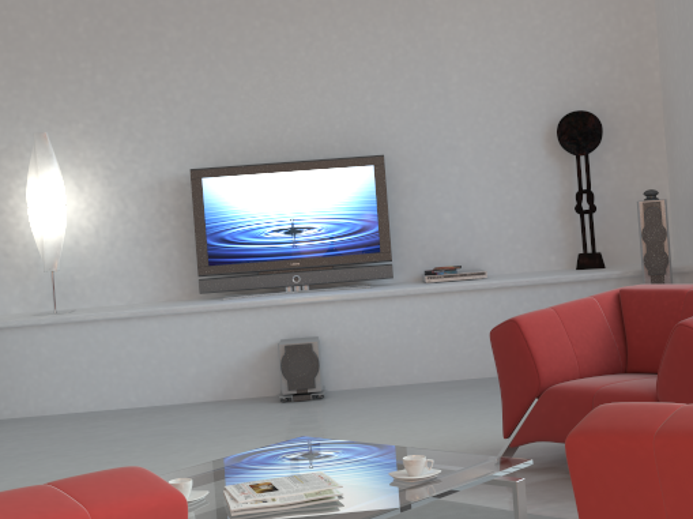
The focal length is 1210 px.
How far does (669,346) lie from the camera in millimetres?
4662

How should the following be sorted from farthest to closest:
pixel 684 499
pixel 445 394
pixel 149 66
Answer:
1. pixel 149 66
2. pixel 445 394
3. pixel 684 499

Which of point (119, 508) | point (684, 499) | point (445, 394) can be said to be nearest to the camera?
point (119, 508)

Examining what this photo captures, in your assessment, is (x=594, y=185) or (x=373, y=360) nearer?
(x=373, y=360)

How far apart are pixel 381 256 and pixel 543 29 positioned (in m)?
2.05

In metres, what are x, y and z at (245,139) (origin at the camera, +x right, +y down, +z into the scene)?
(-0.72, -0.86, 8.68)

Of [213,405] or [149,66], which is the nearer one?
[213,405]

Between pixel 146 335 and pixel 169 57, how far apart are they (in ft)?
6.61

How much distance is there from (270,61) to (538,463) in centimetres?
421

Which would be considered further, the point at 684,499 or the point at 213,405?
the point at 213,405

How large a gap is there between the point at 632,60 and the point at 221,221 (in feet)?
10.5

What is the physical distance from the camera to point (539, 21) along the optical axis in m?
8.67

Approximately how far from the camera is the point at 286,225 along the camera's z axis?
847 centimetres

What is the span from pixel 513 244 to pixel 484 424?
2485 millimetres

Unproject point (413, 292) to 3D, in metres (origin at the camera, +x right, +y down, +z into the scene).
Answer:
(0.45, 0.22, 8.09)

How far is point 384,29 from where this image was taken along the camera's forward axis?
8657 millimetres

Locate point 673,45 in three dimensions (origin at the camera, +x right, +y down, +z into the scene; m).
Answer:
(2.29, -1.50, 8.31)

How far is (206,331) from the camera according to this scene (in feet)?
26.7

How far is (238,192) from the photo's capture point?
8454 mm

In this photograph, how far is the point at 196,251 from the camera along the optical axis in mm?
8467

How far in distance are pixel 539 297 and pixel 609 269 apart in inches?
23.5

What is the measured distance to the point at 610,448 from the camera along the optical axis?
2.83 m

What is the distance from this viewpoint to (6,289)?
28.5 ft
